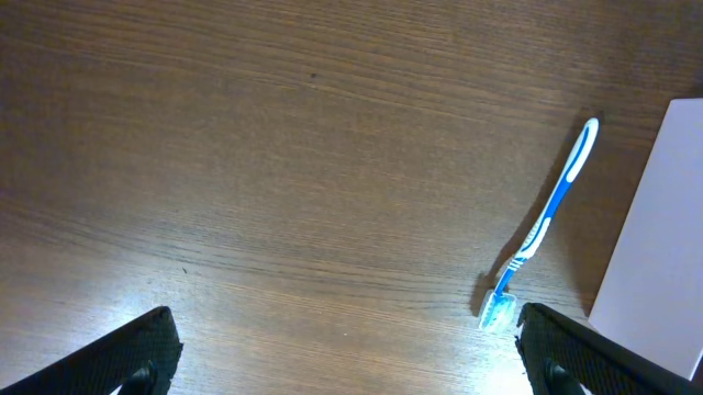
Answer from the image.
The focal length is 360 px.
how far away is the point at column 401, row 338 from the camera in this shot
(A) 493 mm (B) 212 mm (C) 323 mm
(C)

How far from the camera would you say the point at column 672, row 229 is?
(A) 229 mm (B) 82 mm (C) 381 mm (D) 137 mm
(A)

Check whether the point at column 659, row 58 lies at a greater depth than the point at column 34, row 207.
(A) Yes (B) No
(B)

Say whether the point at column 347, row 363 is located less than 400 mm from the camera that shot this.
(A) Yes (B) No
(A)

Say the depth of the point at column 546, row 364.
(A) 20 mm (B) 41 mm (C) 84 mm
(C)

